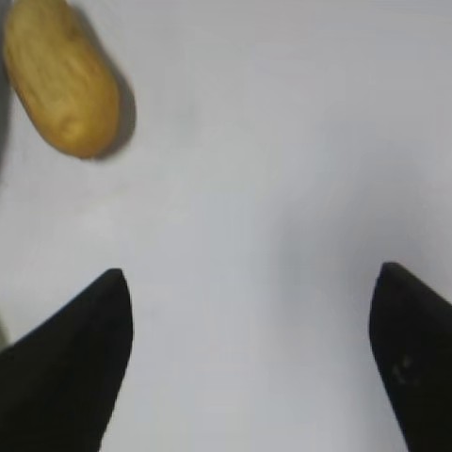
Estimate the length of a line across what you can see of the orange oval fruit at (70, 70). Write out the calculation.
Actual size ≈ 6.1 cm
Opposite edges: (20, 100), (99, 54)
Apparent size = √((99 − 20)² + (100 − 54)²) = 91 px
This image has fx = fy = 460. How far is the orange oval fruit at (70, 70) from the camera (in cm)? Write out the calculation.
Depth = focal length × actual size / apparent size = 460 × 6.1 / 91 = 30.8 cm
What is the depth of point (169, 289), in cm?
36.3
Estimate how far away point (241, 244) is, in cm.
36.5
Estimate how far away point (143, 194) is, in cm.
36.0
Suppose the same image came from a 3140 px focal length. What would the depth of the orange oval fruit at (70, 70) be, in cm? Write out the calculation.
Depth = focal length × actual size / apparent size = 3140 × 6.1 / 91 = 210.5 cm
